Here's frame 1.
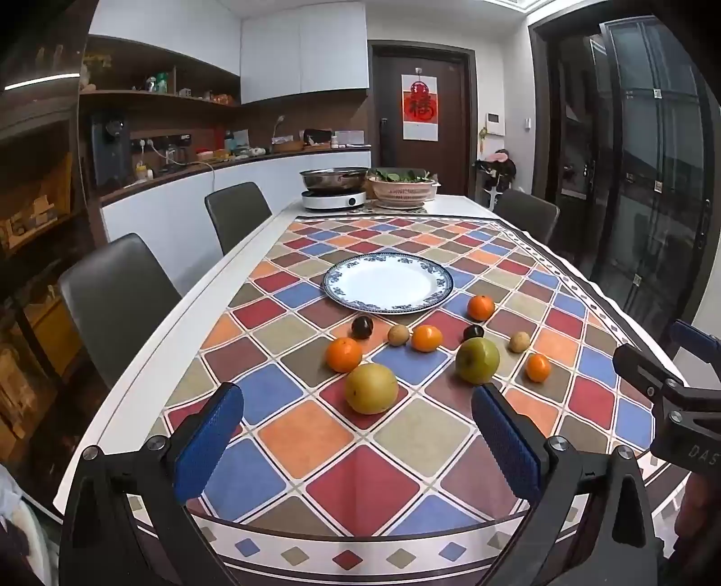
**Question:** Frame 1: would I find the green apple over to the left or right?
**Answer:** right

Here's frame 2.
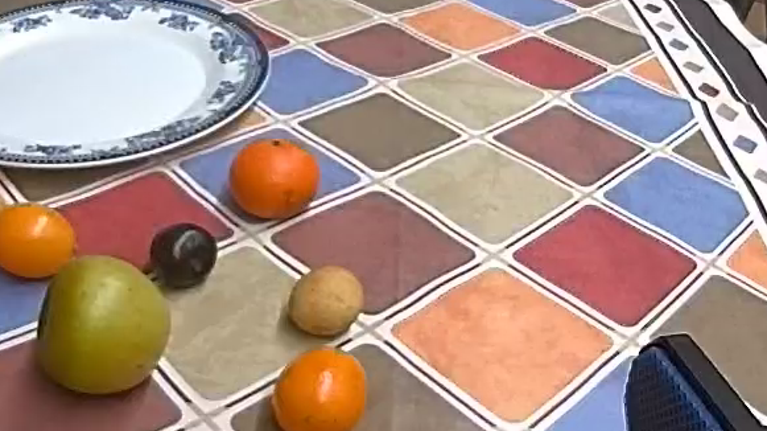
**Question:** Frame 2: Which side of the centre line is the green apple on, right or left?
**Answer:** left

